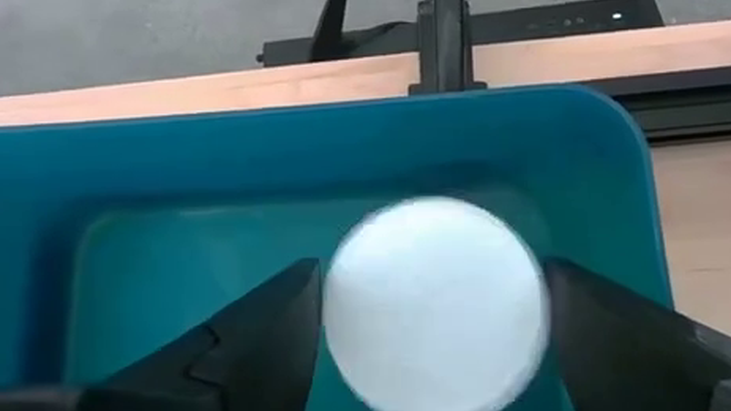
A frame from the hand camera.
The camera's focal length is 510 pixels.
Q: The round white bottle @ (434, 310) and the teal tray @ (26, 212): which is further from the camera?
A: The teal tray
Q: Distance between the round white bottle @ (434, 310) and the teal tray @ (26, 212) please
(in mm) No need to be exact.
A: 137 millimetres
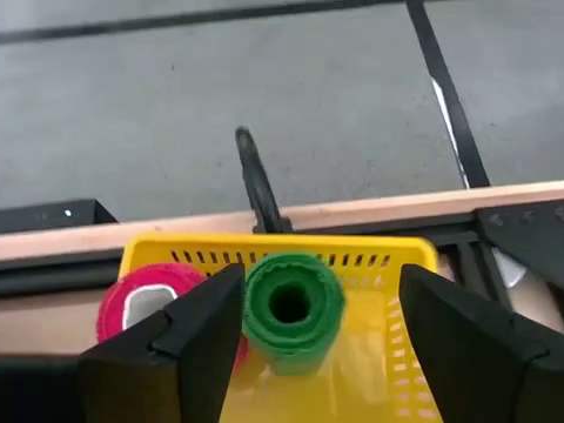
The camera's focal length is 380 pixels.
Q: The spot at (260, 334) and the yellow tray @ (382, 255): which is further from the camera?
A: The yellow tray @ (382, 255)
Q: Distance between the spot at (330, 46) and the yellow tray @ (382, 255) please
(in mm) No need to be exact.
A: 1484 millimetres
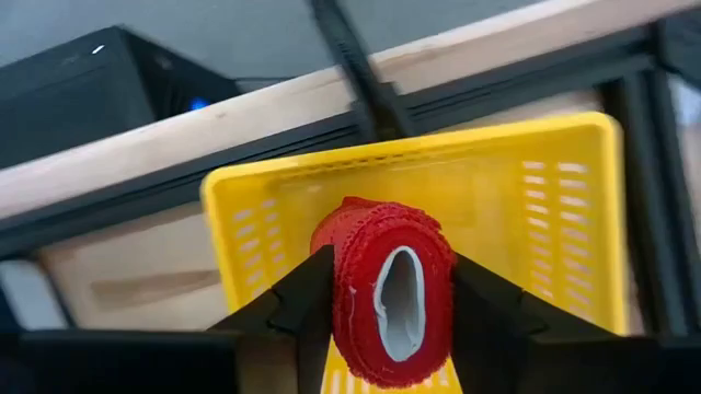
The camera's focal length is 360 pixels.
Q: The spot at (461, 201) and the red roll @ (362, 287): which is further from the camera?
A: The spot at (461, 201)
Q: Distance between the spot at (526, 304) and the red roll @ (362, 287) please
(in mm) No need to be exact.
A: 36 millimetres
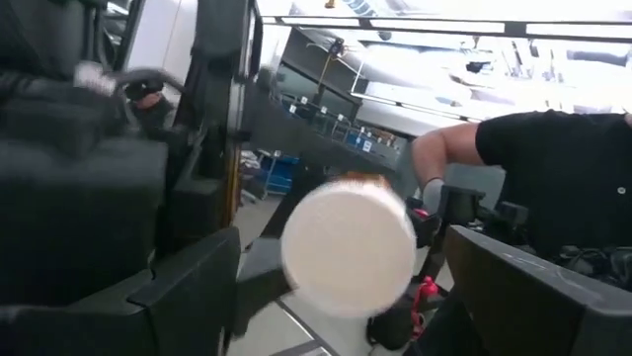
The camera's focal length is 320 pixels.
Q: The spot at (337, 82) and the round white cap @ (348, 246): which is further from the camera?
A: The spot at (337, 82)
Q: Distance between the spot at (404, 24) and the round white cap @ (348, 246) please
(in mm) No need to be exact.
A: 2921 millimetres
